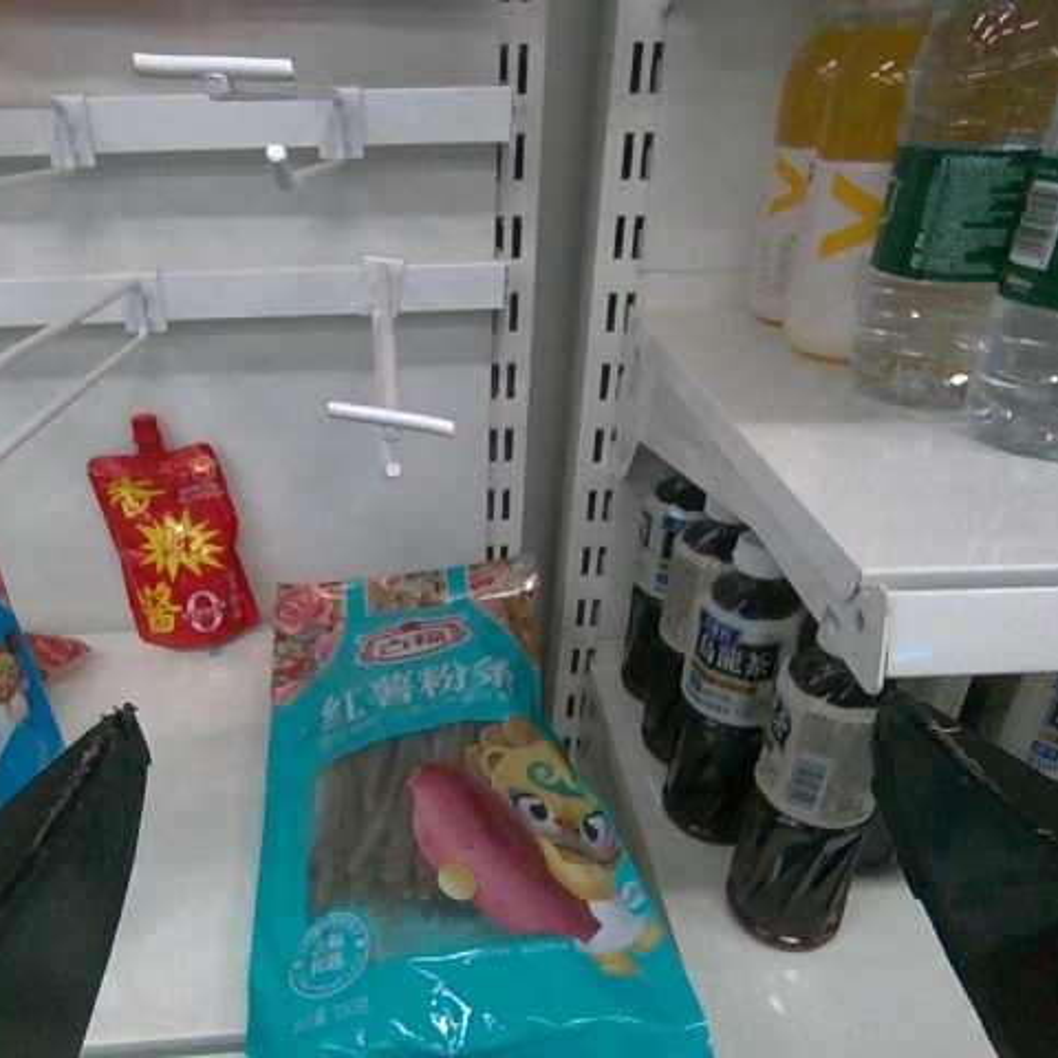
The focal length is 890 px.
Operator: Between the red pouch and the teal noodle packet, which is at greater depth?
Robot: The red pouch
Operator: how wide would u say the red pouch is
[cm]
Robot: 9.1 centimeters
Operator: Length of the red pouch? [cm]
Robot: 17.6 centimeters
